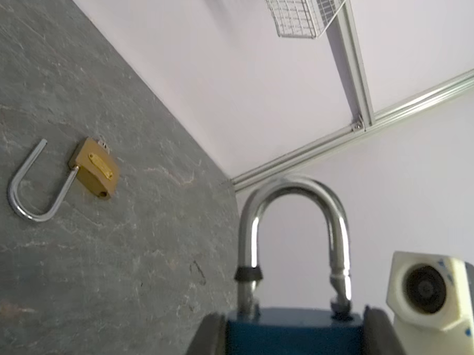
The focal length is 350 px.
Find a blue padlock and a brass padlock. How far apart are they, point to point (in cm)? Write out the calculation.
Blue padlock: at (296, 352), depth ≈ 8.5 cm
Brass padlock: at (98, 174), depth ≈ 38.8 cm
Gap across the image ≈ 21.1 cm
Depth gap = 38.8 − 8.5 = 30.3 cm
Distance = √(gap across the image² + depth gap²) = √(21.1² + 30.3²) = 36.9 cm
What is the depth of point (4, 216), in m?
0.283
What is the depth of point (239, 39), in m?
0.675
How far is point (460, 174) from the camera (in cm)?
81.2
